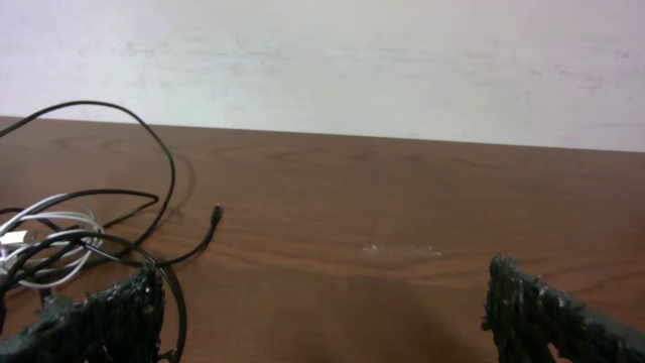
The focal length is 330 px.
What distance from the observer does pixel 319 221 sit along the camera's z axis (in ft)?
1.298

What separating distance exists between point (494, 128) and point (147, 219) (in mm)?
573

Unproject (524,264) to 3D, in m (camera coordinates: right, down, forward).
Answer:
(0.212, 0.088, 0.336)

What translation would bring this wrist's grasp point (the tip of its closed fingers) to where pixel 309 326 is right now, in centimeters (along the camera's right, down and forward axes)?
(-0.8, 8.9, 18.1)

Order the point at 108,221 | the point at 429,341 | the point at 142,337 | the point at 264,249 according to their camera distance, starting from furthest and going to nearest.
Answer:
1. the point at 108,221
2. the point at 264,249
3. the point at 429,341
4. the point at 142,337

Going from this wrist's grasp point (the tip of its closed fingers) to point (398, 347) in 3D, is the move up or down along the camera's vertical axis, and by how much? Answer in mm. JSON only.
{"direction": "down", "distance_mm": 99}

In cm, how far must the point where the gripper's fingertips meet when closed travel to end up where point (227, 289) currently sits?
24.0

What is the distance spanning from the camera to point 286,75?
57.4 centimetres

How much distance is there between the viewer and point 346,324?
278 mm

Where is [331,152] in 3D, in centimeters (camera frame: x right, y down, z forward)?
(1.9, -4.5, 55.0)

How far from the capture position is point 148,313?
8.8cm

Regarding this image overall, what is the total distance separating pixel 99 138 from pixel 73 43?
0.575 feet

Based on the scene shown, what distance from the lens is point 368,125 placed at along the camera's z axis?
1.982 feet

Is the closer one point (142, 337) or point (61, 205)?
point (142, 337)

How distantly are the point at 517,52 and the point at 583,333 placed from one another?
0.579 meters

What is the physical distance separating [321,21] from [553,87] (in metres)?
0.400

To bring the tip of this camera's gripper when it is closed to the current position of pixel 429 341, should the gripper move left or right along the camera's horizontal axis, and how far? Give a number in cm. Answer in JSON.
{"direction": "right", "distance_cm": 9.0}

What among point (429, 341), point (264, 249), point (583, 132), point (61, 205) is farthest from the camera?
point (583, 132)

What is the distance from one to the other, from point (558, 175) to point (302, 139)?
414 millimetres

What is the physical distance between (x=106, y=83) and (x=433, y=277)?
659 mm

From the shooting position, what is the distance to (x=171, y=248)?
35.4 centimetres

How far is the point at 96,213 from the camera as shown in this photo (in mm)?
410

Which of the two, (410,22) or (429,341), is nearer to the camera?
(429,341)

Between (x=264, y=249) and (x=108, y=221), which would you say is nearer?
(x=264, y=249)

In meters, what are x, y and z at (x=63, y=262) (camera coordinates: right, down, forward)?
(-0.266, 0.086, 0.337)

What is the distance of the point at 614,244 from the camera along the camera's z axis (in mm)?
362

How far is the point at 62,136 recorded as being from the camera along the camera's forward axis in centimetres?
60.8
